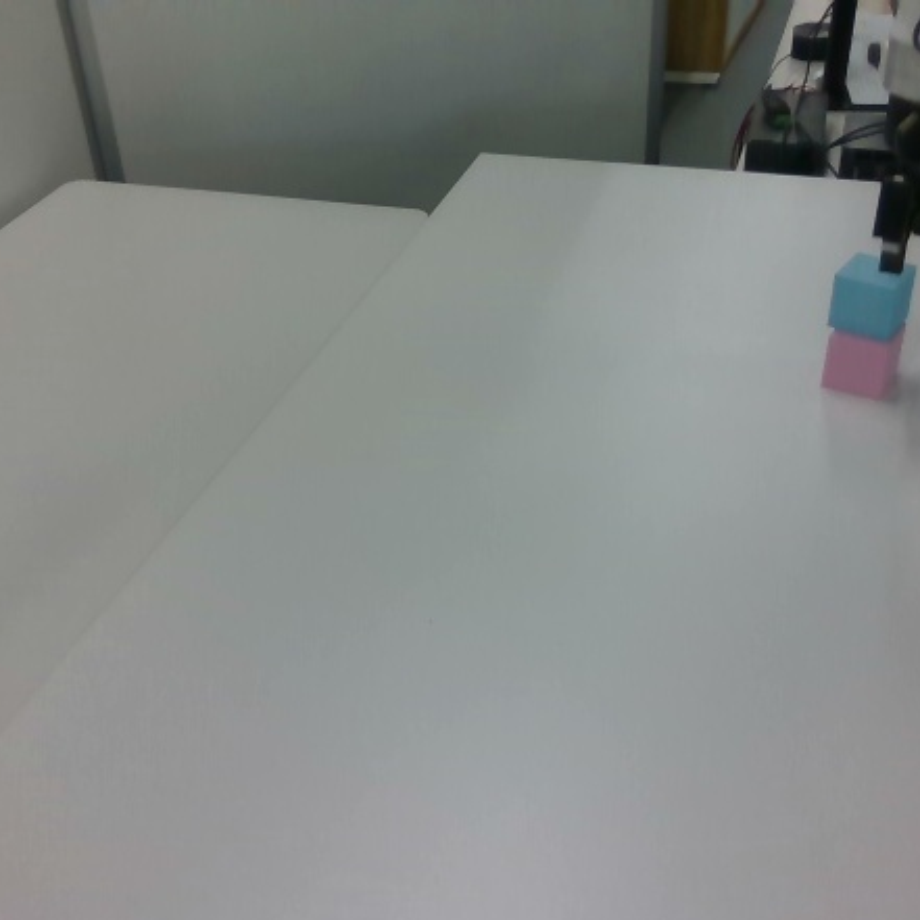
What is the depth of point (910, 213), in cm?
120.5
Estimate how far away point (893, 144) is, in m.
1.19
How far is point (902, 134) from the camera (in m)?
1.18
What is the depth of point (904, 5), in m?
1.12
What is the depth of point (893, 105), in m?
1.18
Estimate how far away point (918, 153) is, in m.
1.18
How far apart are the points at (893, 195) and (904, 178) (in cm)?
1.8
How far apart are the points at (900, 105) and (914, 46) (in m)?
0.06
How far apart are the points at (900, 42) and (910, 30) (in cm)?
1.6
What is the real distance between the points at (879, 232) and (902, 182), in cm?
5.1
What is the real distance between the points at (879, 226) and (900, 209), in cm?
2.5
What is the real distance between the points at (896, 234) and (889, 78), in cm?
14.1
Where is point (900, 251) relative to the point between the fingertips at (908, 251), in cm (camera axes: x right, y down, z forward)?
-2.7, 1.0, -4.9
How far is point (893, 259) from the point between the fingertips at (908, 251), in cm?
6.0
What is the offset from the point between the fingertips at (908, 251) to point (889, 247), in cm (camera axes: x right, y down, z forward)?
-3.8, 0.6, -4.9
